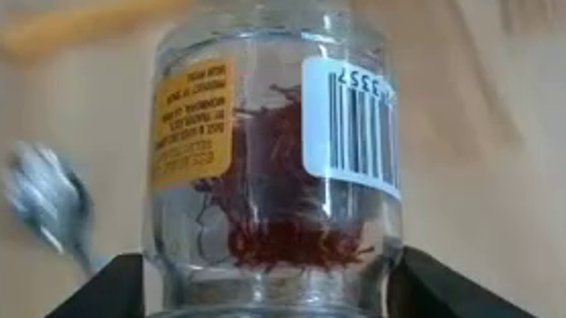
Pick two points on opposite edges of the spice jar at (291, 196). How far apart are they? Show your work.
Physical span ~ 3.6 cm
Edge pixels: (149, 196), (400, 196)
Apparent span = 400 - 149 = 251 px
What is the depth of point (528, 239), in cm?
22.4
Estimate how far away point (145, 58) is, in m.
0.30
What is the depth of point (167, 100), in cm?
9.9
